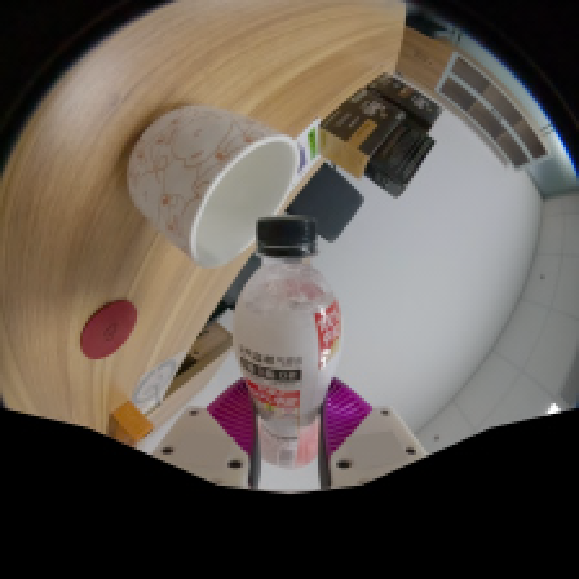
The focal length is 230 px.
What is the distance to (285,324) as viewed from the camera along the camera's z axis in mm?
85

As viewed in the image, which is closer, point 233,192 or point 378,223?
point 233,192

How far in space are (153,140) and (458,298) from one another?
1.95m

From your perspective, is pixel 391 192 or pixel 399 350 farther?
pixel 399 350

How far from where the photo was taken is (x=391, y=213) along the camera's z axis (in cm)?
142.7

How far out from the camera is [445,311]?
144.4 cm

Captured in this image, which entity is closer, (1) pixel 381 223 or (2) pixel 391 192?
(2) pixel 391 192

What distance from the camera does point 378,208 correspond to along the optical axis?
1.44 m

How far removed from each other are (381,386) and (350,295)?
0.79 metres

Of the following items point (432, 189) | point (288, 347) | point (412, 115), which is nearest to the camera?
point (288, 347)

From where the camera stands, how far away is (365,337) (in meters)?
1.55

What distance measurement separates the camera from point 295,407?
0.10 metres

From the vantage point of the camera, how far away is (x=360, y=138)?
28.2 centimetres

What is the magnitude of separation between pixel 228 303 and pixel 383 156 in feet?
3.20

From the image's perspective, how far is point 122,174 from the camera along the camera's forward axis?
0.344ft

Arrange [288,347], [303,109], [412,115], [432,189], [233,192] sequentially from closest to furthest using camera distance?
[288,347] → [233,192] → [303,109] → [412,115] → [432,189]

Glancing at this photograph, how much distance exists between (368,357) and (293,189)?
1.47 m

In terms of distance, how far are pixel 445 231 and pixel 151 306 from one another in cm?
182.5

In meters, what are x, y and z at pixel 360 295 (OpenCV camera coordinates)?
(0.492, 0.049, 1.525)

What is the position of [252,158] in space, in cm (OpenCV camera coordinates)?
(-2.7, -9.2, 14.1)

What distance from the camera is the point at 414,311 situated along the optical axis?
148.1cm

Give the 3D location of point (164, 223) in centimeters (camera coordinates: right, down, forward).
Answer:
(-6.2, -3.2, 9.6)

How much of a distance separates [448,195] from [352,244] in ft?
3.08
